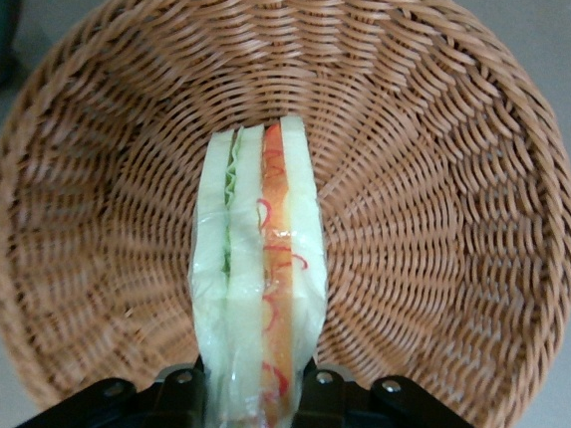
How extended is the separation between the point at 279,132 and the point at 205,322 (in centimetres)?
9.6

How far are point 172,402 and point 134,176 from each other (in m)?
0.153

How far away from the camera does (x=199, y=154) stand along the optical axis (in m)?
0.223

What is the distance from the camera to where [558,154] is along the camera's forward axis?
0.183 metres

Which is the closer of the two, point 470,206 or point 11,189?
point 11,189

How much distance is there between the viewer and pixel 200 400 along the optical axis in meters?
0.110

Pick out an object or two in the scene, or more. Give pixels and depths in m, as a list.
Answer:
- sandwich (258, 297): 0.135 m
- basket (436, 208): 0.224 m

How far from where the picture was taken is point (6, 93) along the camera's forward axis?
0.232 m

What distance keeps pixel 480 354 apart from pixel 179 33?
235 millimetres

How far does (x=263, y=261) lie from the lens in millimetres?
142

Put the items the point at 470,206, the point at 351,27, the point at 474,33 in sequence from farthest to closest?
the point at 470,206
the point at 351,27
the point at 474,33

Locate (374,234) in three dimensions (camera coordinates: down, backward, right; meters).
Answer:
(0.012, -0.225, 0.052)

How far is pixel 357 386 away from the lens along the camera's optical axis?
0.120 metres

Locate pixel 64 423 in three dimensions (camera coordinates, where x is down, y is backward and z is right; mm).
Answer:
(52, -95, -55)

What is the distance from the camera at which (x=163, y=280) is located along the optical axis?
0.764 feet

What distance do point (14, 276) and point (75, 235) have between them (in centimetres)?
3.6

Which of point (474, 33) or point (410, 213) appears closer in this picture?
point (474, 33)

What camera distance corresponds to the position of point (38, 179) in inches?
7.66
